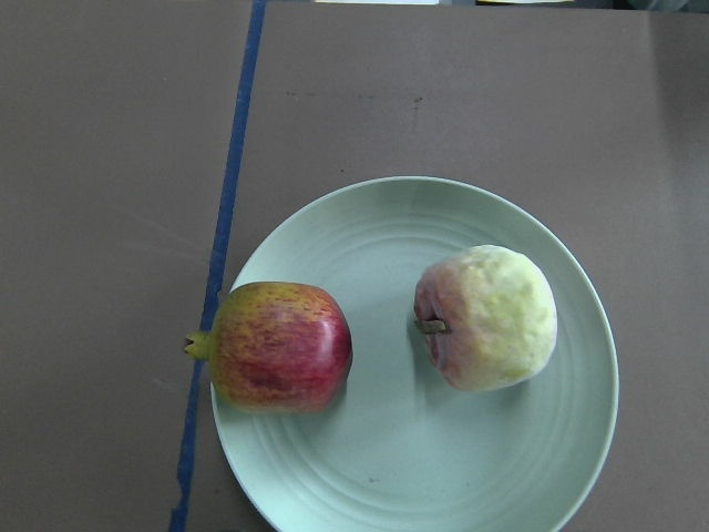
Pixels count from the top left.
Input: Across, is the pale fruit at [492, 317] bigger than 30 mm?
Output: Yes.
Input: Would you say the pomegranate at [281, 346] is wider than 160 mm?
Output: No.
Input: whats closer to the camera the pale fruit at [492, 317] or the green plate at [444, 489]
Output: Going with the pale fruit.
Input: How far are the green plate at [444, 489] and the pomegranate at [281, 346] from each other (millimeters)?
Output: I get 132 mm.
